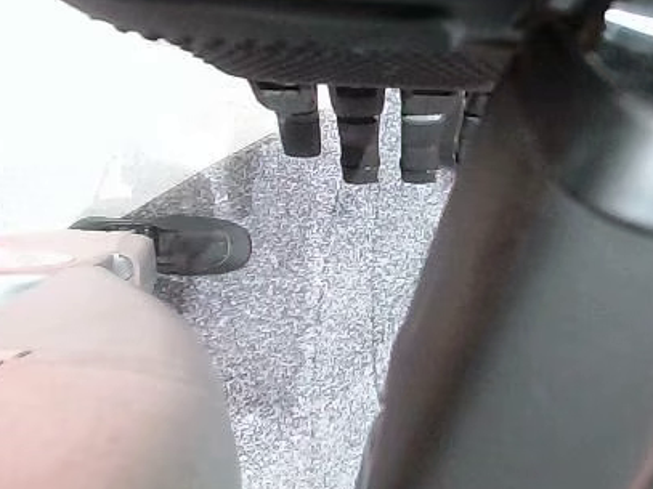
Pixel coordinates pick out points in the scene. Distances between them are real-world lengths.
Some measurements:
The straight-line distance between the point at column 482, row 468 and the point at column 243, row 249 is 573 mm.
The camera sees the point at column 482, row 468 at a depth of 83 mm.
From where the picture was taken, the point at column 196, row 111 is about 638 mm away.
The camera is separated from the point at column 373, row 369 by 683 mm.
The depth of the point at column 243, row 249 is 640 mm.
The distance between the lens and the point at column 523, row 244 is 63 mm.
